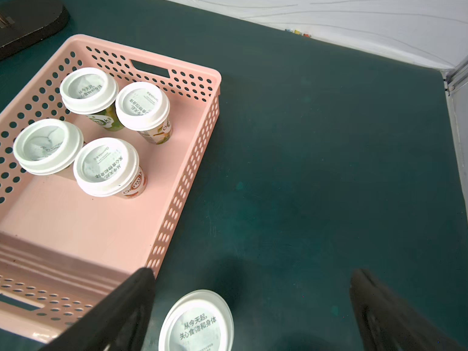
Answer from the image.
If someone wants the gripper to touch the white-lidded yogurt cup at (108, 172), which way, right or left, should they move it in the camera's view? left
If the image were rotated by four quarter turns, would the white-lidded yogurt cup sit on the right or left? left
